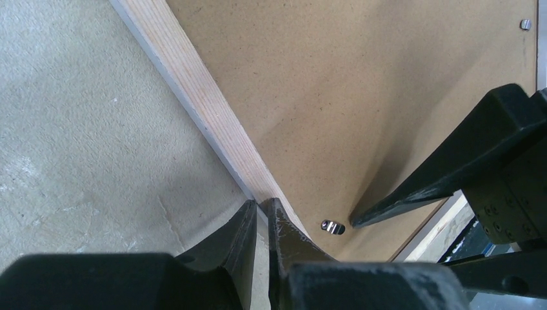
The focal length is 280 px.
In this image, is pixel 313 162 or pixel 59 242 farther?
pixel 313 162

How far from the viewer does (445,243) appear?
0.303 meters

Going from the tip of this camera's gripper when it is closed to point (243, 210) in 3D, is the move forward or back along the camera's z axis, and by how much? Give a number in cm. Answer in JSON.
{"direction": "back", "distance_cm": 2.6}

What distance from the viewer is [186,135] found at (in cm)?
13.8

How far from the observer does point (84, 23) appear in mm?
108

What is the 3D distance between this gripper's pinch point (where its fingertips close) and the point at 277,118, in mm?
47

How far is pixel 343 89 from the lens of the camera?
0.555 feet

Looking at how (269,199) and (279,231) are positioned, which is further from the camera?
(269,199)

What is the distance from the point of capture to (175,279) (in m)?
0.037

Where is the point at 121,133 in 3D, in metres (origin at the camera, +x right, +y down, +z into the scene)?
(-0.070, -0.011, 0.124)

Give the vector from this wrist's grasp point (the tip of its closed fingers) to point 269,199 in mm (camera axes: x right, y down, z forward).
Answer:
(3, -2, 4)

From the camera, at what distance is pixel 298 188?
17.0cm

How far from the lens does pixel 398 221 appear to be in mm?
231

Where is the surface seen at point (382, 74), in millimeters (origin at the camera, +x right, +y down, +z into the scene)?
(70, -55, 183)

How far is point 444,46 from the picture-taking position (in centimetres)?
20.8

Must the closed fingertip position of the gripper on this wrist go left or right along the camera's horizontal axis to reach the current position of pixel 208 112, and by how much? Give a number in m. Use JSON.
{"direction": "left", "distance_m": 0.023}

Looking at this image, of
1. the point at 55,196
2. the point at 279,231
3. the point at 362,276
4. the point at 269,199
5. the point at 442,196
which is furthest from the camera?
the point at 442,196

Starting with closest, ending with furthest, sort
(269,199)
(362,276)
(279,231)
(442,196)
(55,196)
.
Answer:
(362,276), (279,231), (55,196), (269,199), (442,196)

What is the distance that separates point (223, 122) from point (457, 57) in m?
0.201

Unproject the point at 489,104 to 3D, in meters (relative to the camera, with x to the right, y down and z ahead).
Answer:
(0.091, -0.023, 0.118)

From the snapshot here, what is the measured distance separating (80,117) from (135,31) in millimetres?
43

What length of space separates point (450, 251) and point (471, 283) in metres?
0.212

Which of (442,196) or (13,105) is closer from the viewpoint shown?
(13,105)

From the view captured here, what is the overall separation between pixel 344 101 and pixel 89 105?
0.437ft

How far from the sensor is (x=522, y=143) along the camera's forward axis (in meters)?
0.124
